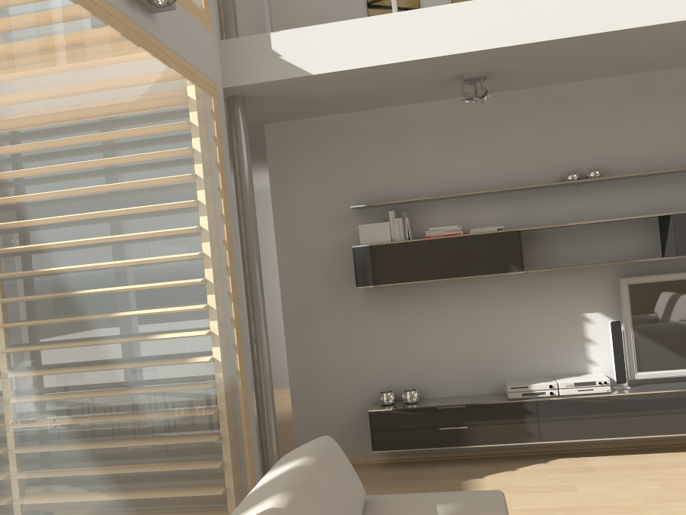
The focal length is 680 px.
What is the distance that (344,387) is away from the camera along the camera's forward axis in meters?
5.23

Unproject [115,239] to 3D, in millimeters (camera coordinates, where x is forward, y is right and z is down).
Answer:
(2711, -910, -73)

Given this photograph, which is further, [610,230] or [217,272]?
[610,230]

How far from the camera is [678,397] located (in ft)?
15.0

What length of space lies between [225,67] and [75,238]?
7.10 feet

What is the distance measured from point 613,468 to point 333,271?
94.8 inches

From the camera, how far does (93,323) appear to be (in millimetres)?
2482

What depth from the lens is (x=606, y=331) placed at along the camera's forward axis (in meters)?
4.92

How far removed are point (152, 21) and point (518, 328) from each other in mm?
3282

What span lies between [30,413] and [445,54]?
3.03 metres

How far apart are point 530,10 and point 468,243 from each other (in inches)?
62.9

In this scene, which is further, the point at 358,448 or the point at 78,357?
the point at 358,448

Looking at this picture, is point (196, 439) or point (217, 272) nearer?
point (196, 439)

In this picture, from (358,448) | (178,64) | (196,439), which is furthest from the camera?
(358,448)

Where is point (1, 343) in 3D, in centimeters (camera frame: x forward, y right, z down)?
(198, -100, 25)

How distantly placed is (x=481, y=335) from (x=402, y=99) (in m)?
1.85

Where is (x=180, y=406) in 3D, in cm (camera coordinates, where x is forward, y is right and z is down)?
(315, -76, 69)

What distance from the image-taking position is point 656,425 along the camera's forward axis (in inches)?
180

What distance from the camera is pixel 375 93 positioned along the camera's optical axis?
15.6 feet

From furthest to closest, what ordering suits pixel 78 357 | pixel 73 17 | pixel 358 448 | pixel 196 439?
1. pixel 358 448
2. pixel 196 439
3. pixel 73 17
4. pixel 78 357

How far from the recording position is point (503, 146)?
505cm

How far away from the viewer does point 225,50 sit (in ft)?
14.0

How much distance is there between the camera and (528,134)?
5.02 metres
